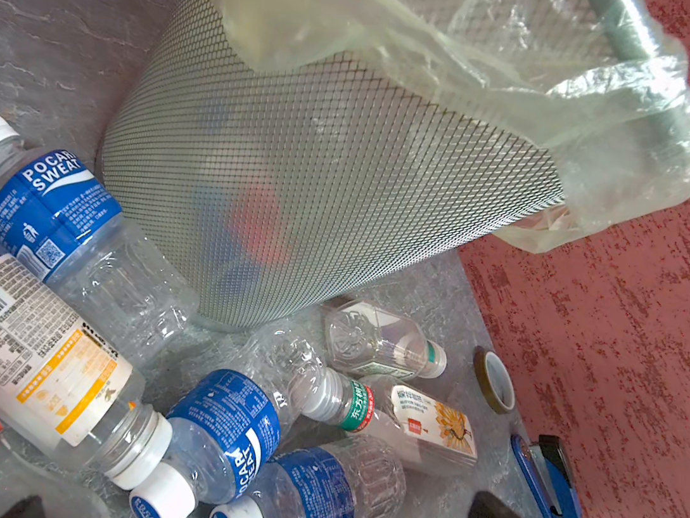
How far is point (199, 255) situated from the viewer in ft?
0.88

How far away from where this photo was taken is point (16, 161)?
202 mm

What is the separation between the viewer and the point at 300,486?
0.27m

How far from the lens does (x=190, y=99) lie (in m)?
0.23

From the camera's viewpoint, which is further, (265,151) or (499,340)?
(499,340)

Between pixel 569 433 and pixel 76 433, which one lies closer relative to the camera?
pixel 76 433

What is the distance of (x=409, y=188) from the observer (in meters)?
0.21

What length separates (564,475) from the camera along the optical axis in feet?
2.17

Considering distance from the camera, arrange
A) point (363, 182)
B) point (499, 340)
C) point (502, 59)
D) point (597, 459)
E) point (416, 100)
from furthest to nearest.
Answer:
1. point (499, 340)
2. point (597, 459)
3. point (363, 182)
4. point (416, 100)
5. point (502, 59)

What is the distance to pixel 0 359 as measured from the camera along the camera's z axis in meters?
0.16

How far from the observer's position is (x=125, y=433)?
0.20m

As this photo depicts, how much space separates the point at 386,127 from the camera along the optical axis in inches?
7.36

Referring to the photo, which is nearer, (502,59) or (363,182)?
(502,59)

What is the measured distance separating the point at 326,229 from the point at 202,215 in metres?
0.08

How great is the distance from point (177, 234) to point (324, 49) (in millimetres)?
160

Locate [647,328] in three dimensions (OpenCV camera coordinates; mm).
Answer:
(438, 100, 746)

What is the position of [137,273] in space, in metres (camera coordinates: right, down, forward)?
(-0.119, 0.008, 0.226)

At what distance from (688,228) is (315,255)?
0.69 meters

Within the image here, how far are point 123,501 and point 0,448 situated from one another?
0.08 m

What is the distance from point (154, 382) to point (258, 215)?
0.13 meters

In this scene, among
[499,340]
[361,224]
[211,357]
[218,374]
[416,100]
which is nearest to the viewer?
[416,100]

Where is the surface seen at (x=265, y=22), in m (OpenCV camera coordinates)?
(-0.030, -0.080, 0.155)

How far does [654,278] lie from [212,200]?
732 mm
